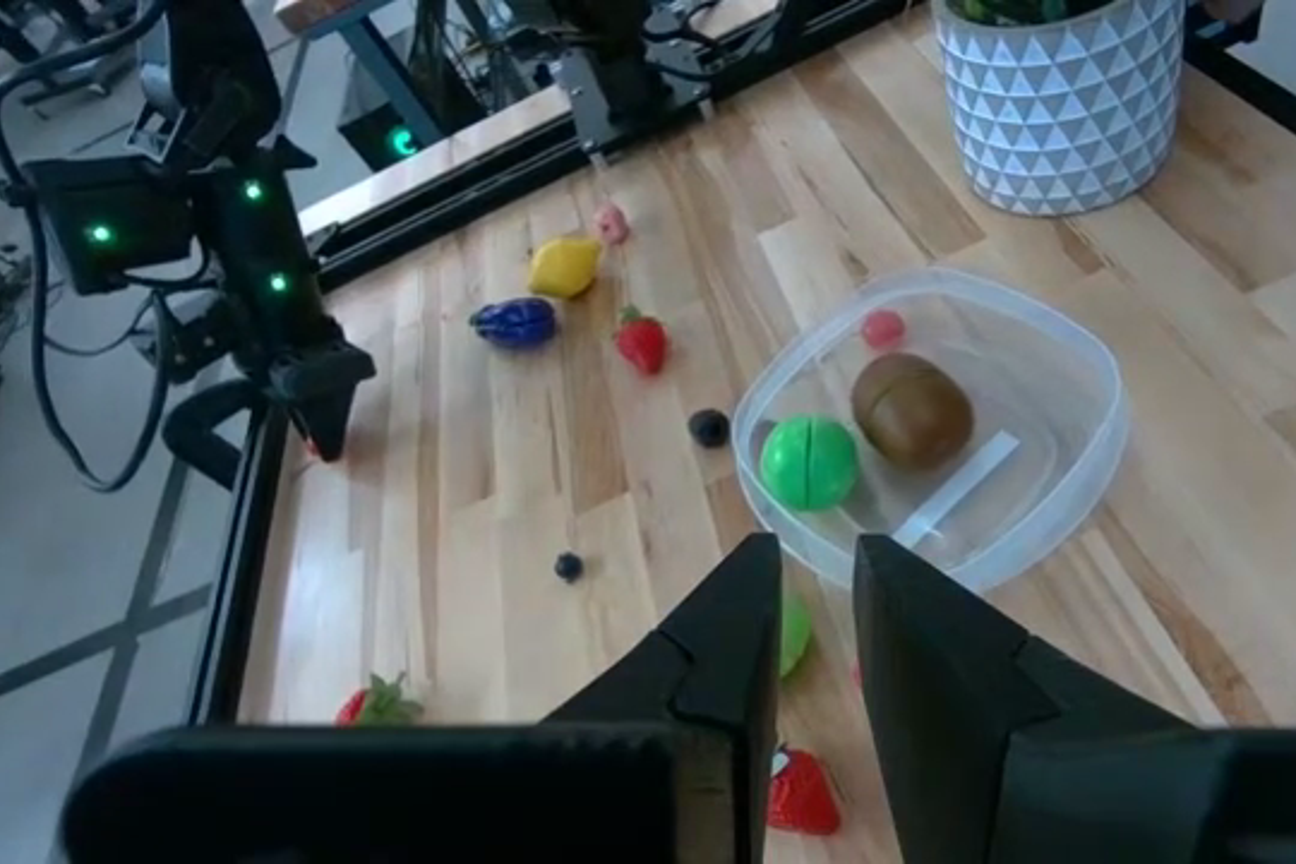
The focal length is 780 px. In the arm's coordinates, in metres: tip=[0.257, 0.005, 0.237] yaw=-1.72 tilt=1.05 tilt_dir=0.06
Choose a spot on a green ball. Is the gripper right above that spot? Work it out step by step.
Green ball: pixel (810, 457)
Spot straight below the gripper: below the picture
Offset right in the picture ≈ -0.056 m
Offset up in the picture ≈ 0.173 m
Picture right, in the arm's axes = (cos(yaw), sin(yaw)) = (cos(-1.72), sin(-1.72)) = (-0.149, -0.989)
Picture up, in the arm's axes = (-sin(yaw), cos(yaw)) = (0.989, -0.149)
Move = offset right · picture right + offset up · picture up = -0.056 · (-0.149, -0.989) + 0.173 · (0.989, -0.149) = (0.179, 0.030) m
New position = tip + move = (0.257, 0.005) + (0.179, 0.030) = (0.436, 0.035) m
Distance to move = √(0.179² + 0.030²) = 0.181 m
Lined up (within 0.02 m)? 0.181 ≥ 0.02, so no
